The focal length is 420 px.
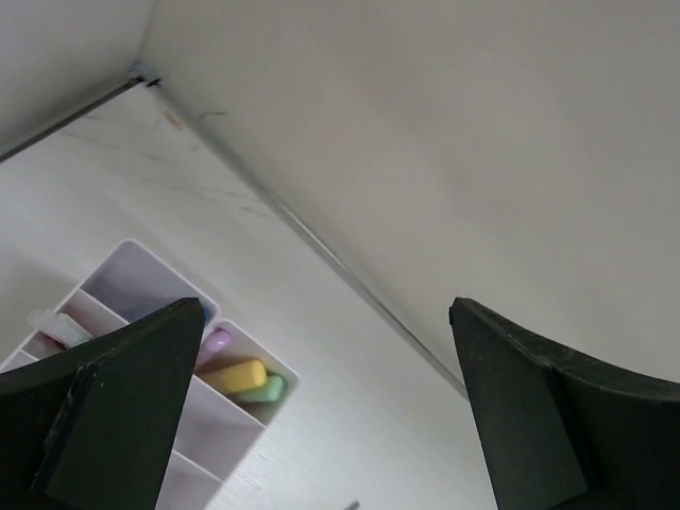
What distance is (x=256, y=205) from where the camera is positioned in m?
0.578

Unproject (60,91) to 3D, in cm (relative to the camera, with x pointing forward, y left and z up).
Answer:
(45.3, 31.2, 18.6)

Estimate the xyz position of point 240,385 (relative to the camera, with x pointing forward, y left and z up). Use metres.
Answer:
(0.377, 0.093, -0.113)

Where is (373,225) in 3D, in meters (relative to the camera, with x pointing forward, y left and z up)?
(0.587, -0.043, 0.049)

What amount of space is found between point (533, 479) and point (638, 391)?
0.036 m

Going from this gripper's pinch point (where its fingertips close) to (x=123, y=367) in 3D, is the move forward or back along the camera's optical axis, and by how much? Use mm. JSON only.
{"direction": "back", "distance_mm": 53}

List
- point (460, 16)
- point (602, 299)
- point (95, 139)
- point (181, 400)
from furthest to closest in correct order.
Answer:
point (602, 299), point (95, 139), point (460, 16), point (181, 400)

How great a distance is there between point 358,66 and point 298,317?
1.039ft

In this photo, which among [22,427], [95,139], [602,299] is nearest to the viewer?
[22,427]

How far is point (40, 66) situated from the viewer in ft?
1.304

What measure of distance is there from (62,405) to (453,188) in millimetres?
469

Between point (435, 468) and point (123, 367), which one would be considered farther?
point (435, 468)

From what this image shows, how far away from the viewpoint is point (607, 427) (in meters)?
0.064

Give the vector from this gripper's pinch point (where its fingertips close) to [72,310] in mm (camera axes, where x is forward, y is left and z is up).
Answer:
(170, 204, -22)

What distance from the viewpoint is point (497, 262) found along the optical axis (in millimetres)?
541

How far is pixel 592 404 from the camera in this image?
0.068 m

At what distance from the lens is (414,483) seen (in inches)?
23.57

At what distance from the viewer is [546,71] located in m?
0.370

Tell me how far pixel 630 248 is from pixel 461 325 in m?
0.417

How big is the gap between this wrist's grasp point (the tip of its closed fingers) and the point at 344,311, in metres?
0.473

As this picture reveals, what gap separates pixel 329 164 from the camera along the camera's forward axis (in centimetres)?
54.3

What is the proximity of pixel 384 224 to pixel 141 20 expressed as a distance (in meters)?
0.387

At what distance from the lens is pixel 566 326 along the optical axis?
0.568 m

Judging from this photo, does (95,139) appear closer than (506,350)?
No

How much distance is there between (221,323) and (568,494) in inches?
12.27

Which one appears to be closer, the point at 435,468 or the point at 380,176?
the point at 380,176

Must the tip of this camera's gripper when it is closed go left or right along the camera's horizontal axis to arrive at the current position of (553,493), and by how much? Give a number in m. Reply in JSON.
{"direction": "right", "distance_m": 0.048}
